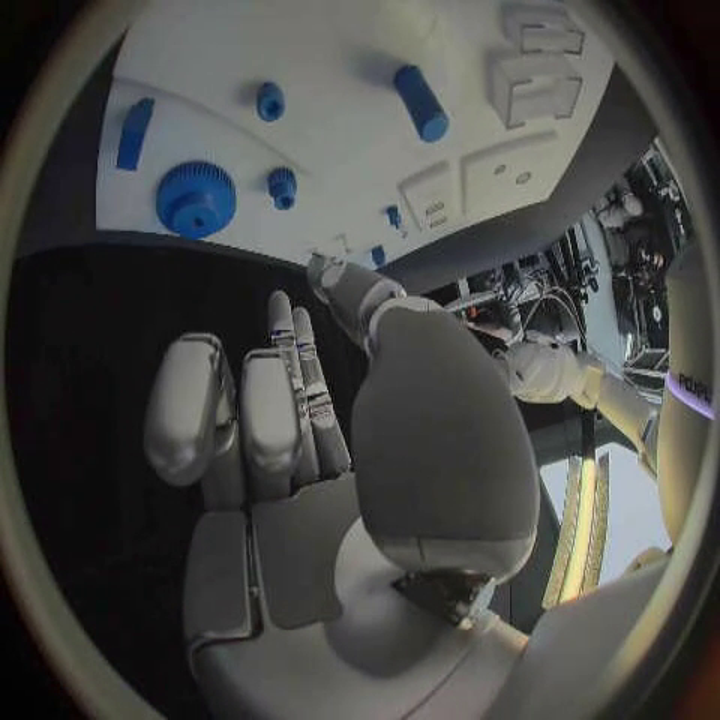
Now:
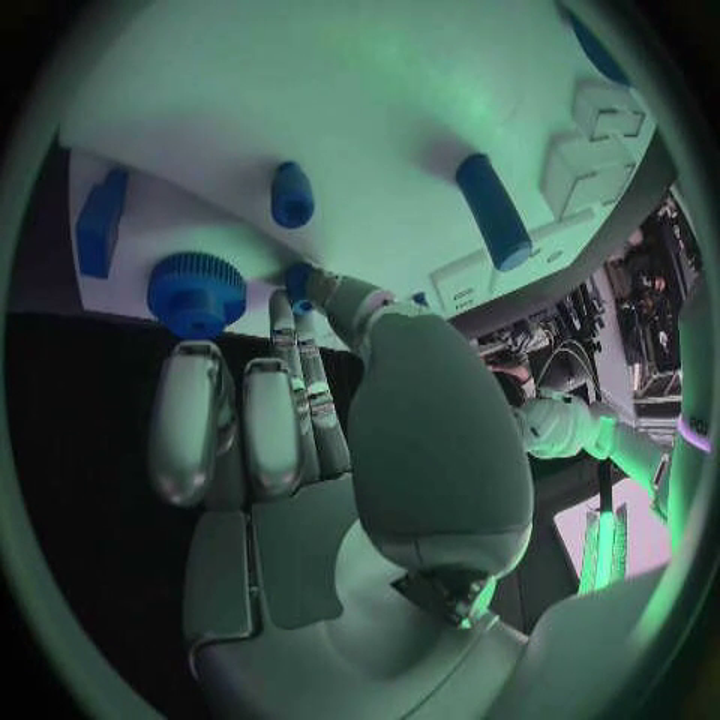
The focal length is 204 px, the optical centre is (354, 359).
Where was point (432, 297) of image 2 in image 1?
[404, 211]
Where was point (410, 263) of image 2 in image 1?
[376, 170]
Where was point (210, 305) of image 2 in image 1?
[208, 202]
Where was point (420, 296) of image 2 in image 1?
[393, 209]
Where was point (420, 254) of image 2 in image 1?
[383, 160]
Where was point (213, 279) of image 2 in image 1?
[211, 182]
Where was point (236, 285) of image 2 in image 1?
[228, 187]
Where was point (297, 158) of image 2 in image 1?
[273, 80]
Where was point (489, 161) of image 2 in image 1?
[421, 70]
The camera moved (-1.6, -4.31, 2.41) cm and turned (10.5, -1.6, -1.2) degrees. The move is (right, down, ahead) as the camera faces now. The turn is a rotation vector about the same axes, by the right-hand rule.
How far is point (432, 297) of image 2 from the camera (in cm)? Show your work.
Match in image 1: (404, 211)
Lens distortion: too large to triangulate
Depth ≈ 21.4 cm
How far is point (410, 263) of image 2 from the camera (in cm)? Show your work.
Match in image 1: (376, 170)
Lens distortion: too large to triangulate
Depth ≈ 14.0 cm
